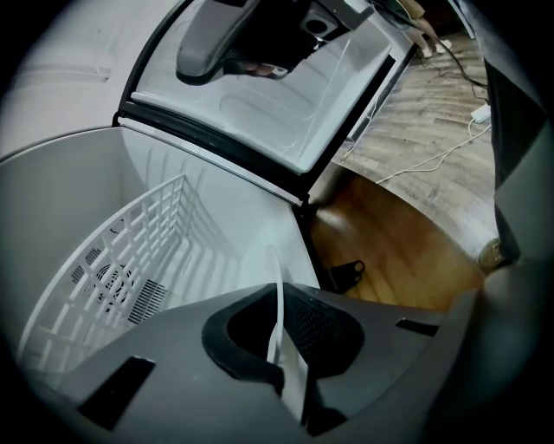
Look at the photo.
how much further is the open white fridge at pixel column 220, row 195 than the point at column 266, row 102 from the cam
Just about 7.3 centimeters.
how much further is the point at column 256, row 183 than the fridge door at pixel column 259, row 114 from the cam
Just about 6.5 centimeters.
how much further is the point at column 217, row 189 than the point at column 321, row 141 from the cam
Just about 6.6 centimeters.
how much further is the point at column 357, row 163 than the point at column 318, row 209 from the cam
Just about 98.8 centimeters.
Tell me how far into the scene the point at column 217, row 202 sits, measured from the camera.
Looks like 26.2 centimeters.
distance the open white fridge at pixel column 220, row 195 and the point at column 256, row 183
Somewhere around 7.9 centimeters.
